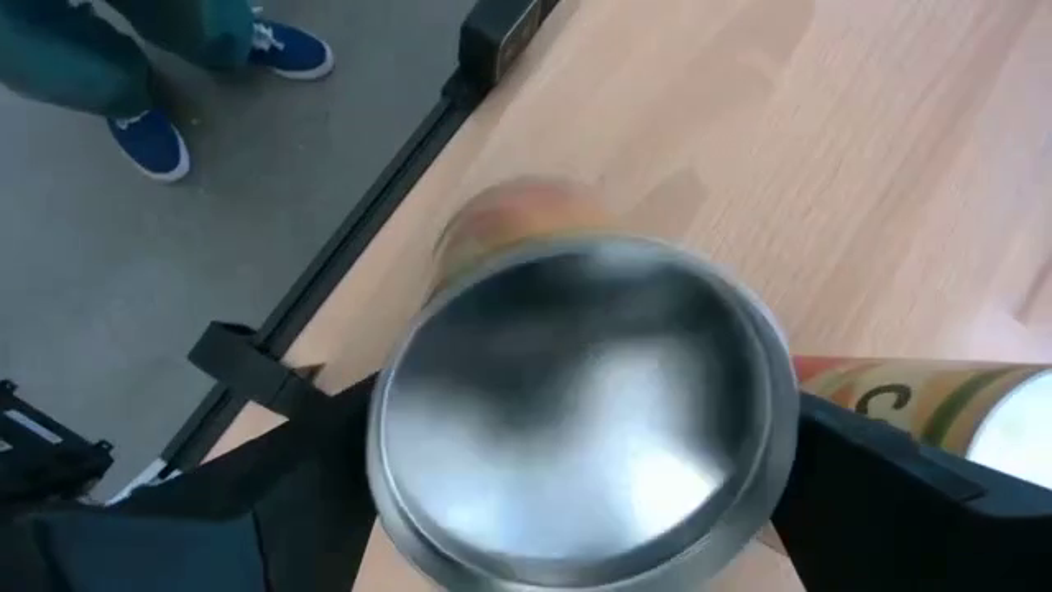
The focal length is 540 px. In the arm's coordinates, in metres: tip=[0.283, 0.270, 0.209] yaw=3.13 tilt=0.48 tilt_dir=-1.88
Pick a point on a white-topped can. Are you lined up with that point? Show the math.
White-topped can: pixel (921, 395)
Going straight down, the gripper lands at: (573, 390)
Gap right in the image ≈ 0.081 m
Gap up in the image ≈ -0.002 m
Image right, in the arm's axes = (cos(yaw), sin(yaw)) = (cos(3.13), sin(3.13)) = (-1.000, 0.012)
Image up, in the arm's axes = (-sin(yaw), cos(yaw)) = (-0.012, -1.000)
Move = gap right * image right + gap up * image up = 0.081 * (-1.000, 0.012) + (-0.002) * (-0.012, -1.000) = (-0.081, 0.003) m
Target = tip + move = (0.283, 0.270) + (-0.081, 0.003) = (0.202, 0.273) m
Length of the move = sqrt((-0.081)^2 + 0.003^2) = 0.081 m
Lined up (within 0.02 m)? 0.081 >= 0.02, so no
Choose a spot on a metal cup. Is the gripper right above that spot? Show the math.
Metal cup: pixel (387, 436)
Going straight down, the gripper lands at: (573, 390)
Gap right in the image ≈ -0.035 m
Gap up in the image ≈ -0.005 m
Image right, in the arm's axes = (cos(yaw), sin(yaw)) = (cos(3.13), sin(3.13)) = (-1.000, 0.012)
Image up, in the arm's axes = (-sin(yaw), cos(yaw)) = (-0.012, -1.000)
Move = gap right * image right + gap up * image up = -0.035 * (-1.000, 0.012) + (-0.005) * (-0.012, -1.000) = (0.035, 0.005) m
Target = tip + move = (0.283, 0.270) + (0.035, 0.005) = (0.318, 0.275) m
Length of the move = sqrt(0.035^2 + 0.005^2) = 0.035 m
Lined up (within 0.02 m)? 0.035 >= 0.02, so no
